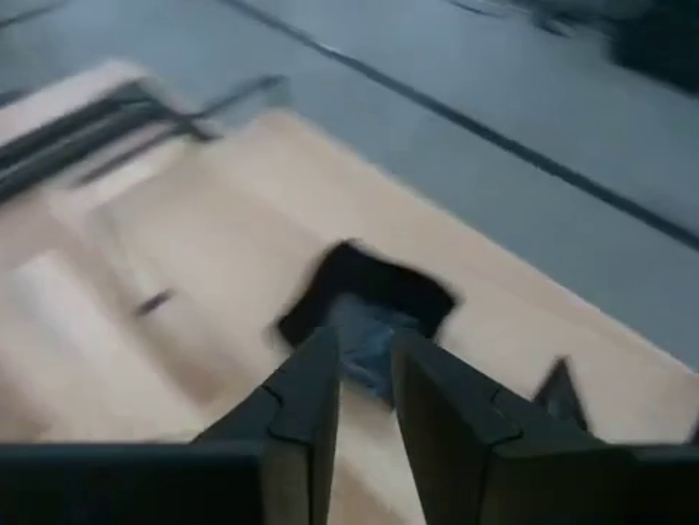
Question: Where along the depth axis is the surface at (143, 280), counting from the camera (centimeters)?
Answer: It's roughly 49.3 cm from the lens.

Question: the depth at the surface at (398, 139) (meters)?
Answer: 1.835 m, roughly.

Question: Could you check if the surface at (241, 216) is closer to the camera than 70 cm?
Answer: Yes.

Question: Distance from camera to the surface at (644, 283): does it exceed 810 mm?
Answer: Yes.

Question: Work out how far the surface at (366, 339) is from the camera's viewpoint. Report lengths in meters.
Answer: That's 0.283 m.

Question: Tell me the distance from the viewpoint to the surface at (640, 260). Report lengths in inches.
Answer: Approximately 63.2 in.

